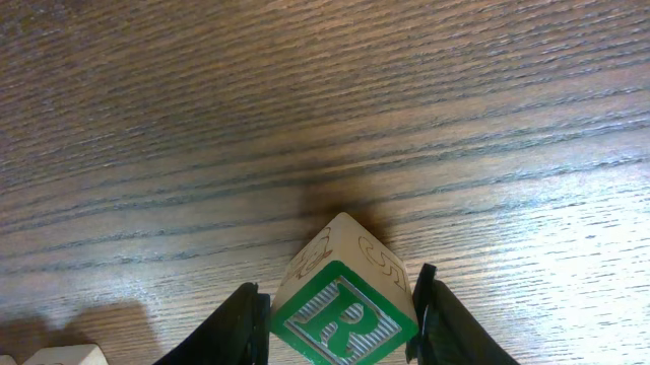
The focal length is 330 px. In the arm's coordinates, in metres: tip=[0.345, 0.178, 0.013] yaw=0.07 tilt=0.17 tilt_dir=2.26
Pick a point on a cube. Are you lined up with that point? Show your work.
Cube: at (343, 318)
Going straight down, the gripper lands at: (321, 302)
Offset right in the image ≈ 0.007 m
Offset up in the image ≈ 0.003 m
Image right, in the arm's axes = (cos(yaw), sin(yaw)) = (cos(0.07), sin(0.07)) = (0.998, 0.070)
Image up, in the arm's axes = (-sin(yaw), cos(yaw)) = (-0.070, 0.998)
Move = offset right × image right + offset up × image up = 0.007 × (0.998, 0.070) + 0.003 × (-0.070, 0.998) = (0.007, 0.003) m
Target = tip + move = (0.345, 0.178) + (0.007, 0.003) = (0.352, 0.181) m
Distance to move = √(0.007² + 0.003²) = 0.008 m
Lined up (within 0.02 m)? 0.008 < 0.02, so yes
